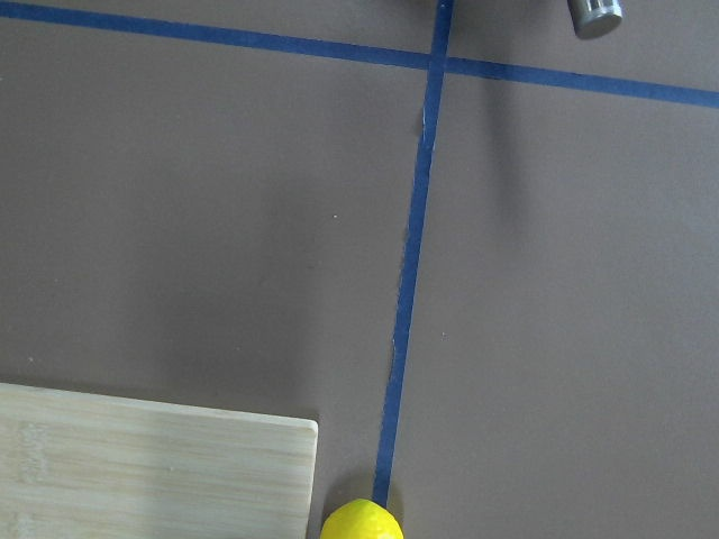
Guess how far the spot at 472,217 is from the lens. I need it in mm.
About 332 mm
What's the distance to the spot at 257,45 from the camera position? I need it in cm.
About 33.0 cm
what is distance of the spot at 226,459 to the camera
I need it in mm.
About 323 mm
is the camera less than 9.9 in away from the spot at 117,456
No
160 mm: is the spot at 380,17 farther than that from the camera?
Yes
